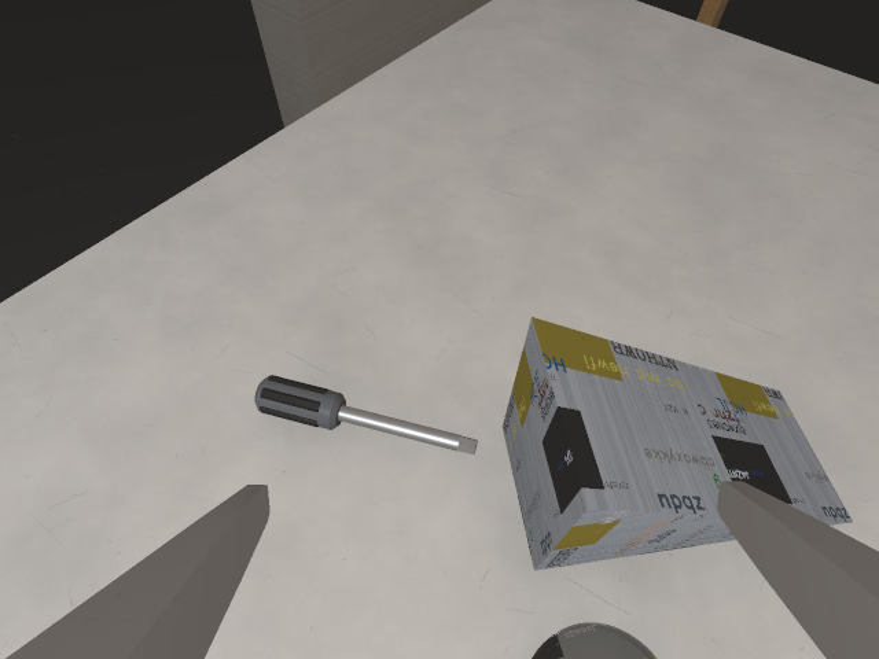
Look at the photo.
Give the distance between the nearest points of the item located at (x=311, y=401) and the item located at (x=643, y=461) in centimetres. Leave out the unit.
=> 1.8
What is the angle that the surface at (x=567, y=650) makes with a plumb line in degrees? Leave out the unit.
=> 90
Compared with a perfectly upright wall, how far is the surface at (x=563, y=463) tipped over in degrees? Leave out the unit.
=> 0
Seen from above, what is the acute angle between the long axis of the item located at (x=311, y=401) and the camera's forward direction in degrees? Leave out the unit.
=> 76
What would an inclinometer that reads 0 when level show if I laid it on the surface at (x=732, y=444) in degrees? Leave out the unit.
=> 33
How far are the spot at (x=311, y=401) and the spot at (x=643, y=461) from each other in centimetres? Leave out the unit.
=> 18.1
